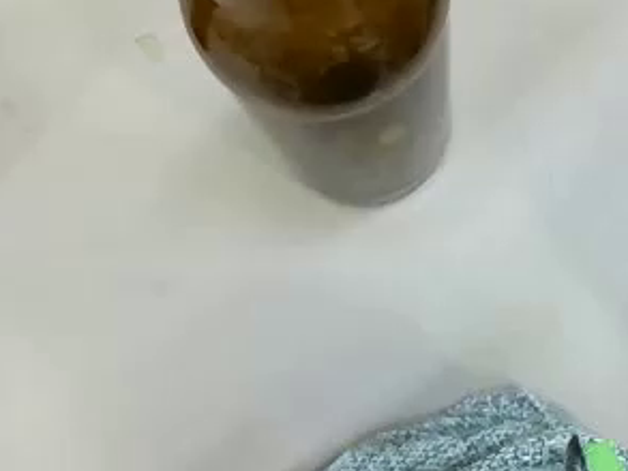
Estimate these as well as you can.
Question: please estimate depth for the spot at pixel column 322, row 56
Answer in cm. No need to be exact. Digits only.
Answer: 14

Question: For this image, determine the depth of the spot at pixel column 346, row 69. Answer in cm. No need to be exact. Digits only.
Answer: 14

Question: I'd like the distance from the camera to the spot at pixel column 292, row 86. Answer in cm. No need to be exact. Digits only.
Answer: 14

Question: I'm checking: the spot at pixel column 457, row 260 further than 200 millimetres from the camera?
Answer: yes

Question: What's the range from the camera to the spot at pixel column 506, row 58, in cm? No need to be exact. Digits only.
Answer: 25

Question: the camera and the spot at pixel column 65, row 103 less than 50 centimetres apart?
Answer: yes

